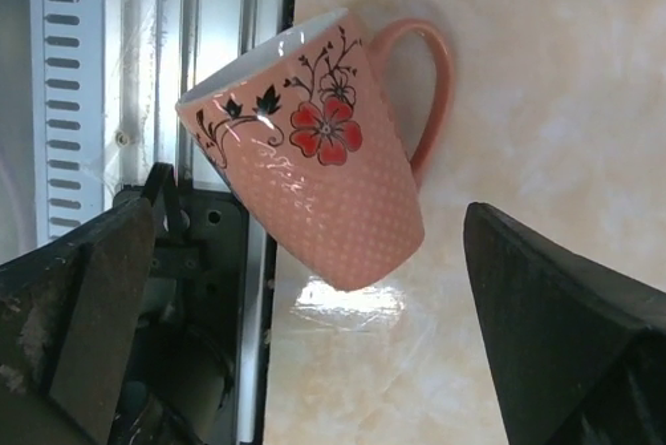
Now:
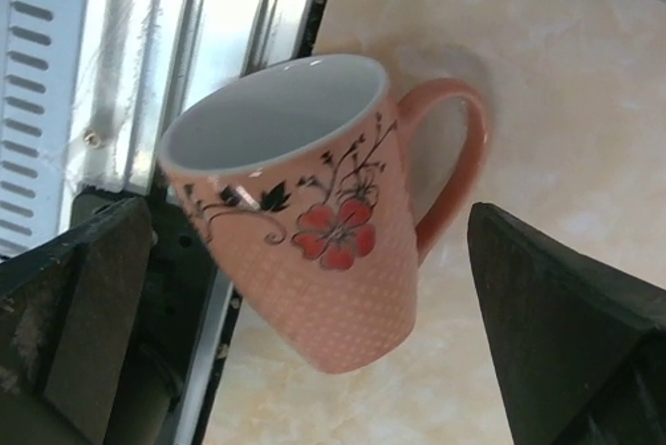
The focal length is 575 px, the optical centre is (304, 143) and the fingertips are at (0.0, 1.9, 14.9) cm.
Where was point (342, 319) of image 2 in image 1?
[351, 218]
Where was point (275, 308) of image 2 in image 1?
[291, 219]
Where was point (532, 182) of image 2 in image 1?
[504, 100]
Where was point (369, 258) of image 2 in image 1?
[360, 153]
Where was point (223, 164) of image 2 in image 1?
[221, 85]
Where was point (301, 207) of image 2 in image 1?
[291, 106]
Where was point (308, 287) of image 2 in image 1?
[313, 186]
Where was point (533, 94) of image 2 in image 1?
[483, 21]
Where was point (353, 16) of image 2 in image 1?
out of view
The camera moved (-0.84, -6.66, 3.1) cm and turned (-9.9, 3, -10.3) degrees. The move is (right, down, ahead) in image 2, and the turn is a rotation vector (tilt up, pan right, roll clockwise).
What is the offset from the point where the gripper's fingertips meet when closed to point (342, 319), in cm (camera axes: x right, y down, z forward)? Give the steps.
Same point in image 1: (351, 218)
Lens distortion: small
Without the rotation = (351, 218) rotated by (9.9, -3, 10.3) degrees = (315, 123)
Parallax in y = 123 − 319 = -196 px
Pixels from centre = 123 − 143 = -20 px
Depth = (focal length × move down − pixels from centre × move ahead) / parallax = (575 × (-6.66) − (-20) × 3.1) / (-196) = (-3829.5 − (-62)) / (-196) = -3767.5 / (-196) = 19.2 cm
Right of the camera = (x − centre x) × depth / focal length = (342 − 304) × 19.2 / 575 = 1.3 cm
Down from the camera = (y − centre y) × depth / focal length = (319 − 143) × 19.2 / 575 = 5.9 cm
Offset = (right, down, depth) − fingertips = (1.3, 5.9, 19.2) − (0.0, 1.9, 14.9) = (1.3, 4.0, 4.3) cm
Between the fingers? no
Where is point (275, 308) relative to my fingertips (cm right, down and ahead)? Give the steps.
Same point in image 1: (291, 219)
Lens distortion: small
Without the rotation = (291, 219) rotated by (9.9, -3, 10.3) degrees = (257, 114)
Parallax in y = 114 − 308 = -194 px
Pixels from centre = 114 − 143 = -29 px
Depth = (focal length × move down − pixels from centre × move ahead) / parallax = (575 × (-6.66) − (-29) × 3.1) / (-194) = (-3829.5 − (-89.9)) / (-194) = -3739.6 / (-194) = 19.3 cm
Right of the camera = (x − centre x) × depth / focal length = (275 − 304) × 19.3 / 575 = -1.0 cm
Down from the camera = (y − centre y) × depth / focal length = (308 − 143) × 19.3 / 575 = 5.5 cm
Offset = (right, down, depth) − fingertips = (-1.0, 5.5, 19.3) − (0.0, 1.9, 14.9) = (-1.0, 3.6, 4.4) cm
Between the fingers? no
